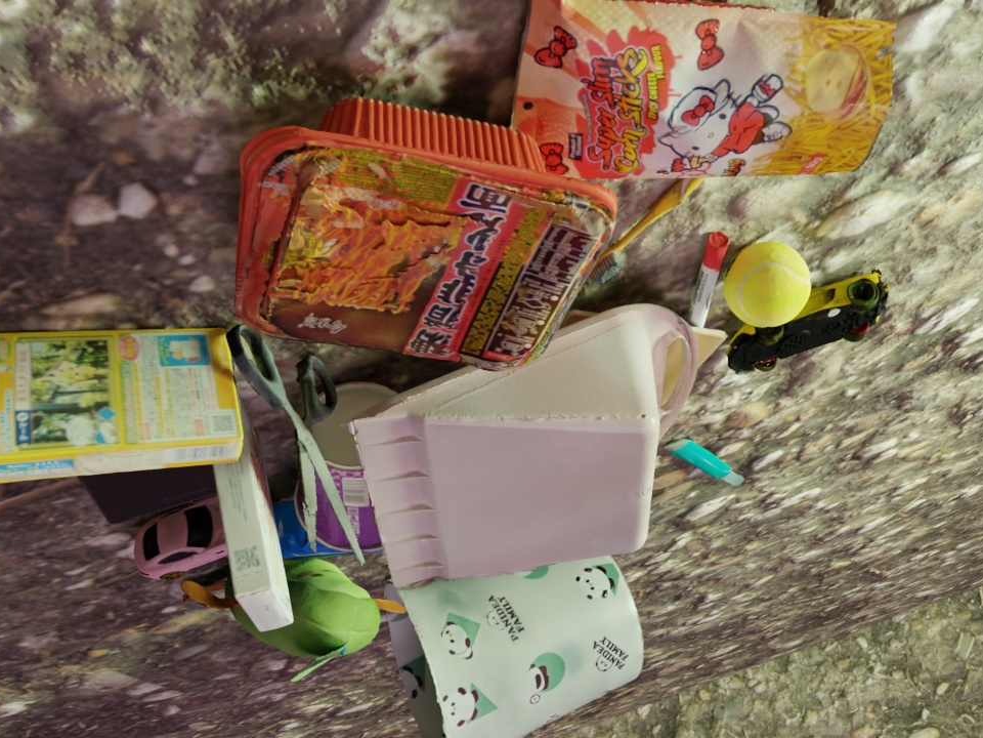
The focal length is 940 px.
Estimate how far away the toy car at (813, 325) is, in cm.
81.9
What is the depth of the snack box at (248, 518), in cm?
66.9
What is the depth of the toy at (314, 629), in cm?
89.0
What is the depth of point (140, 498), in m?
0.713
